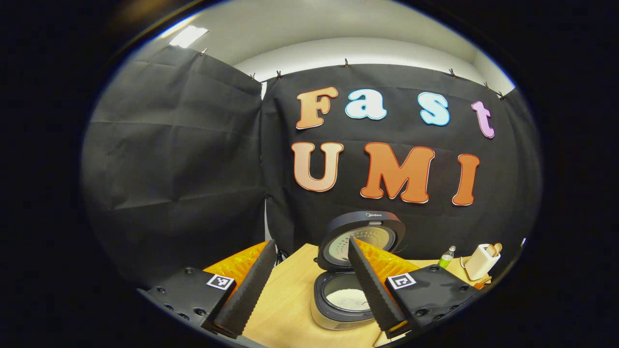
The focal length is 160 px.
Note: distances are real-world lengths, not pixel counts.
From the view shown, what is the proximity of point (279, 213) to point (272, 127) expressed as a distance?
2.371 ft

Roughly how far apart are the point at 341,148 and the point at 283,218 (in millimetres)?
720

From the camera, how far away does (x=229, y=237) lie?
768mm

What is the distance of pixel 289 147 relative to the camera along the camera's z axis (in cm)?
98.6

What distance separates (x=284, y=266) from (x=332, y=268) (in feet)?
1.220

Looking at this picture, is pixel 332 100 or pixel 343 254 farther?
pixel 332 100

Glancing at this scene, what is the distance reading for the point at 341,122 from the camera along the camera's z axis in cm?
80.2

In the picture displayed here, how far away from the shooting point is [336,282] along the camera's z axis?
35.6 cm

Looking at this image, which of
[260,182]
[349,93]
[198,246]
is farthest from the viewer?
[260,182]

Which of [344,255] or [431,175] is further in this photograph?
[431,175]

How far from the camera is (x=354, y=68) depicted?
0.750 metres

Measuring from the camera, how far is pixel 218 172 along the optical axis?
0.731m

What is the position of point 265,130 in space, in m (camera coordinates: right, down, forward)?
(-0.330, -0.383, 1.045)

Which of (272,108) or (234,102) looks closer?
(234,102)

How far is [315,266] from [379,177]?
1.935 ft

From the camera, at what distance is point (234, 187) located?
32.47 inches

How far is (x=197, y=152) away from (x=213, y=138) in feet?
0.449

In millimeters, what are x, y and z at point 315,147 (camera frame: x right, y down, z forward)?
(23, -196, 877)

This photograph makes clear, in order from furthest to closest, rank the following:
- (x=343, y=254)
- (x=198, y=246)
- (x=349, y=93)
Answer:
(x=349, y=93) > (x=198, y=246) > (x=343, y=254)

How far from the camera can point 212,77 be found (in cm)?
61.5

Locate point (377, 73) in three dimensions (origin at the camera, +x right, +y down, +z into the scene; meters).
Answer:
(0.410, -0.726, 0.685)

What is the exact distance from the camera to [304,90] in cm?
91.5

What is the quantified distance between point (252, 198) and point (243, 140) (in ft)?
1.417
